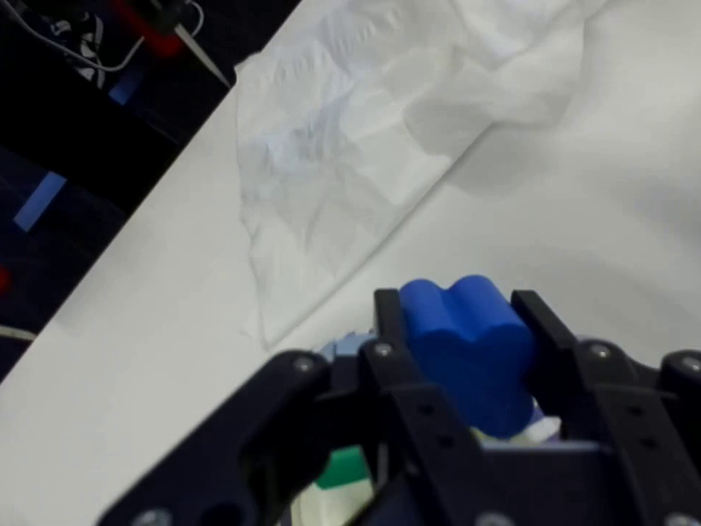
Check which of the spot at pixel (496, 319) and the spot at pixel (498, 464) is farther from the camera.
A: the spot at pixel (496, 319) B: the spot at pixel (498, 464)
A: the spot at pixel (496, 319)
Seen from the camera, which is farther off, the blue block located at (470, 358) or the spot at pixel (447, 60)?
A: the spot at pixel (447, 60) B: the blue block located at (470, 358)
A: the spot at pixel (447, 60)
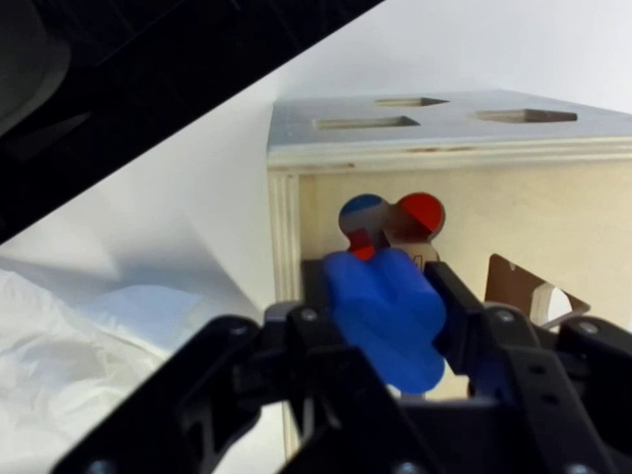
Check which of the toy box located at (552, 230) and the spot at pixel (434, 285) is farther from the camera.
A: the spot at pixel (434, 285) B: the toy box located at (552, 230)
B: the toy box located at (552, 230)
Seen from the camera, which is farther off, the blue block located at (394, 329) or the spot at pixel (577, 300)?
A: the spot at pixel (577, 300) B: the blue block located at (394, 329)
A: the spot at pixel (577, 300)
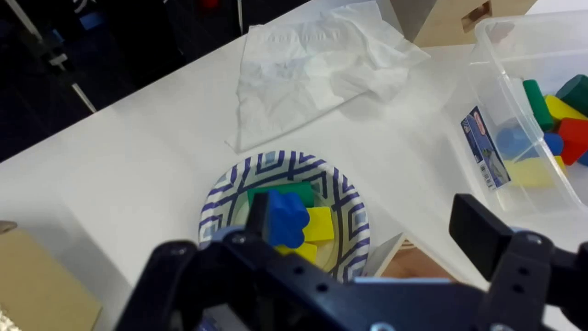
Check which of the blue block located at (288, 220) and the spot at pixel (61, 120) is farther from the camera.
A: the blue block located at (288, 220) B: the spot at pixel (61, 120)
B: the spot at pixel (61, 120)
Seen from the camera, which is farther off, the spot at pixel (22, 146) or the spot at pixel (283, 209)?
A: the spot at pixel (283, 209) B: the spot at pixel (22, 146)
B: the spot at pixel (22, 146)
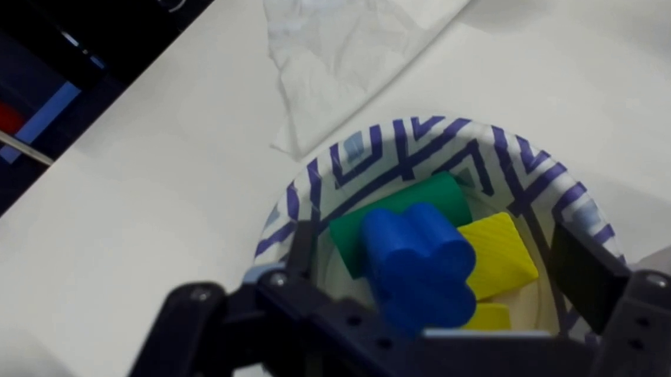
Check which of the blue block located at (417, 256) and the green cylinder located at (399, 206) is farther from the camera.
A: the blue block B: the green cylinder
B: the green cylinder
Seen from the camera, which is farther off, the spot at pixel (610, 69) or the patterned paper bowl located at (340, 162)?
A: the spot at pixel (610, 69) B: the patterned paper bowl located at (340, 162)
A: the spot at pixel (610, 69)
